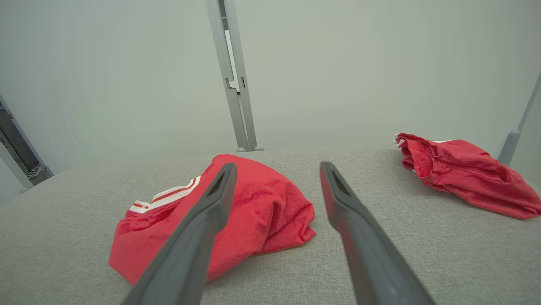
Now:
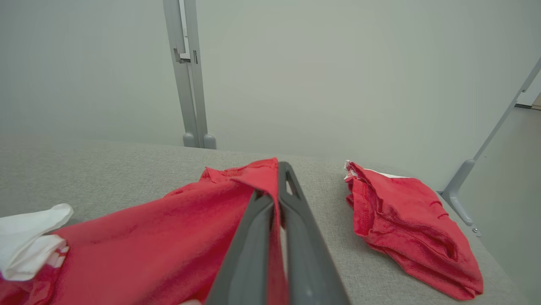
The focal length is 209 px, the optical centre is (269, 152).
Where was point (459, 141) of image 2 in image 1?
[499, 114]
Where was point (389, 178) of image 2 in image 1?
[436, 142]
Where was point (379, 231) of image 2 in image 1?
[439, 170]
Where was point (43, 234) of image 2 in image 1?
hidden
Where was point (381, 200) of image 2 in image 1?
[435, 146]
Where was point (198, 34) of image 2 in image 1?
[243, 63]
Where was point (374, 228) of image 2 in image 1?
[434, 169]
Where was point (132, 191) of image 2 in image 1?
hidden
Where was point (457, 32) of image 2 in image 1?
[470, 15]
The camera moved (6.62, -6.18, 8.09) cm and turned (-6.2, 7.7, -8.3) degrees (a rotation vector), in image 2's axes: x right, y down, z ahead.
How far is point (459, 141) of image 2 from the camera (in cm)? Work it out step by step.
Same point in image 1: (499, 114)
Lens distortion: too large to triangulate
Estimated depth ≈ 68.3 cm
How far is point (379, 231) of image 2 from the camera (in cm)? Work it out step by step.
Same point in image 1: (439, 170)
Lens distortion: small
With the camera's turn undone = (439, 170) rotated by (6.2, -7.7, 8.3) degrees = (393, 167)
Shift in y = 167 - 231 = -64 px
Pixels from centre = 167 - 152 = 15 px
Depth = (focal length × move down - pixels from centre × move ahead) / shift = (209 × (-6.18) - 15 × 8.09) / (-64) = (-1291.62 - 121.35) / (-64) = -1412.97 / (-64) = 22.1 cm
